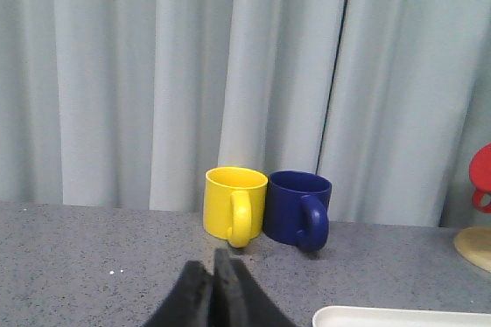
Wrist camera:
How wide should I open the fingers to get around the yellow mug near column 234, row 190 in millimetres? ~84 mm.
